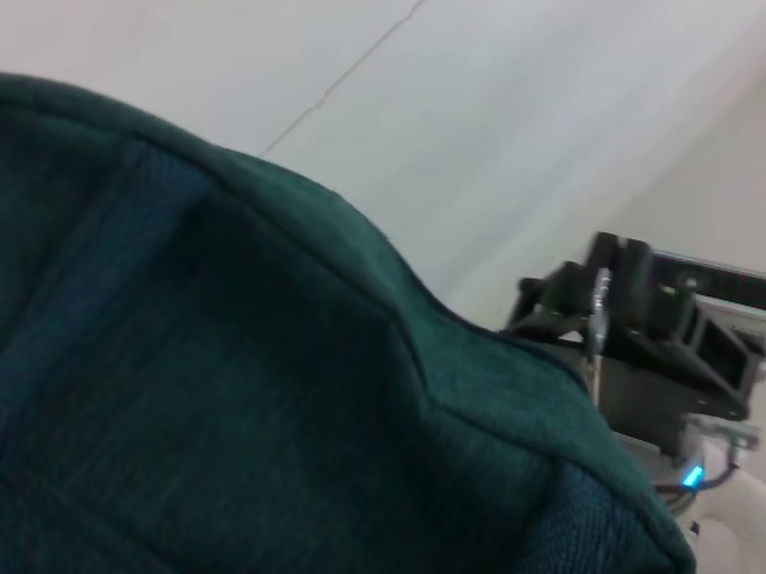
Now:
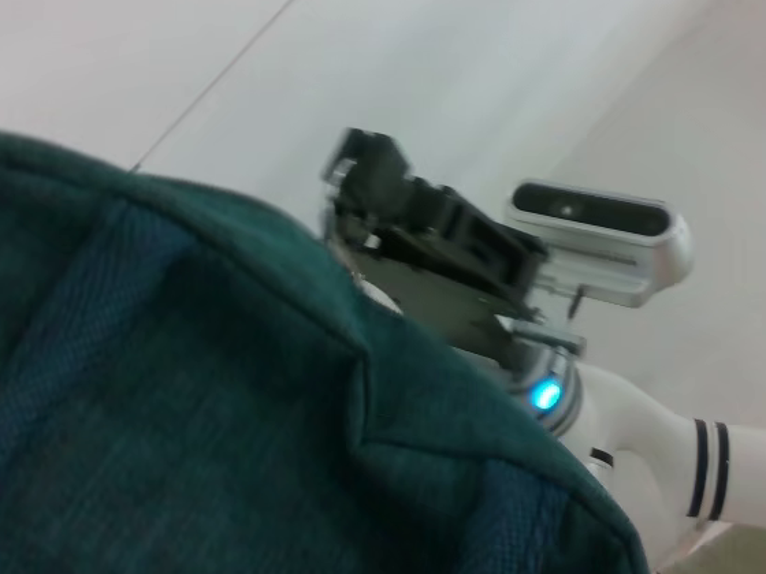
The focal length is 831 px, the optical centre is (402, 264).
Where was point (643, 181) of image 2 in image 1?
[726, 216]
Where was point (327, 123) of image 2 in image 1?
[416, 143]
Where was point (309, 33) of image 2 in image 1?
[407, 56]
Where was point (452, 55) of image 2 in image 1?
[542, 81]
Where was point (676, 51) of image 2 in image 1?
out of view
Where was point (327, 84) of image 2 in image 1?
[419, 105]
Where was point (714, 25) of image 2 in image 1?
out of view
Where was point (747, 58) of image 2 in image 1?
out of view
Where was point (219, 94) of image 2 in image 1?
[317, 112]
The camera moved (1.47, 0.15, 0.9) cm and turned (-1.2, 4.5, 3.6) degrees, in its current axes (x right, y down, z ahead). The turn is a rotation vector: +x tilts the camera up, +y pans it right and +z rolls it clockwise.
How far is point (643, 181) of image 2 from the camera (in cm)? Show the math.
In image 1: (726, 216)
Lens distortion: small
Without the rotation = (726, 216) rotated by (1.2, -4.5, -3.6) degrees = (649, 182)
Disparity in x = 649 - 643 = 6 px, too small to triangulate
Depth by eye ~ 175.2 cm
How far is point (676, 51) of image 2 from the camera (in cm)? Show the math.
In image 1: out of view, so can't triangulate
Depth by eye ~ 178.2 cm
